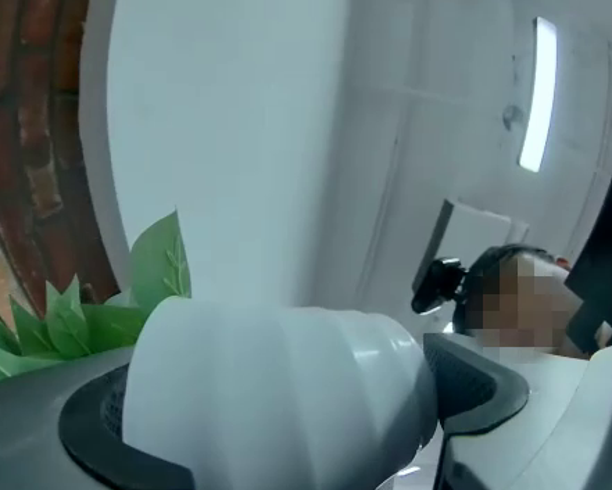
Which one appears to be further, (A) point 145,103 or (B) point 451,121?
(B) point 451,121

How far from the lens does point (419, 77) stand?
1.26 m

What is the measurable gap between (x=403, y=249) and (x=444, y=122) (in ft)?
3.89

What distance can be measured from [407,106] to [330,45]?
899mm

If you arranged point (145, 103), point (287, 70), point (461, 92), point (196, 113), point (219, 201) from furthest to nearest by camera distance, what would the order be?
1. point (461, 92)
2. point (287, 70)
3. point (219, 201)
4. point (196, 113)
5. point (145, 103)

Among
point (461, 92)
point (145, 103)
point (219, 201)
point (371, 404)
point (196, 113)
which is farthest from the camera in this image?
point (461, 92)

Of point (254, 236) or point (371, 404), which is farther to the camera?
point (254, 236)

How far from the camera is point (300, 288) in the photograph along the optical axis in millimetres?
1593

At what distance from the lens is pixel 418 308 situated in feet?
0.99

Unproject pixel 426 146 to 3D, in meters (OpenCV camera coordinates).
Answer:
(1.004, -0.814, 1.505)

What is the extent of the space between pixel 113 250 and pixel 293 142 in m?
0.68

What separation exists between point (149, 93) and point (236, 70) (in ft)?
0.71

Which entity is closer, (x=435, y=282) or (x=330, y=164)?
(x=435, y=282)

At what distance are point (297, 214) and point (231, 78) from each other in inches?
29.64

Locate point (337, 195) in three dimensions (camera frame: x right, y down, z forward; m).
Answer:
(0.290, -0.453, 1.859)

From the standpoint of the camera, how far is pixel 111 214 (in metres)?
0.22

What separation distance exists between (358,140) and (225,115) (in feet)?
5.01

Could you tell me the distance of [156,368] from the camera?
0.168 feet

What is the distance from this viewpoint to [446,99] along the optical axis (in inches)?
50.44

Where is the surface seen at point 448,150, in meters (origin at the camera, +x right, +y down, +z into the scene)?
(1.202, -0.786, 1.472)

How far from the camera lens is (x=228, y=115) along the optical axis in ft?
1.18

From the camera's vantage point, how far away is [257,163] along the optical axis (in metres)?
0.53

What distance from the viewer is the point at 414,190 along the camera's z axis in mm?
1686
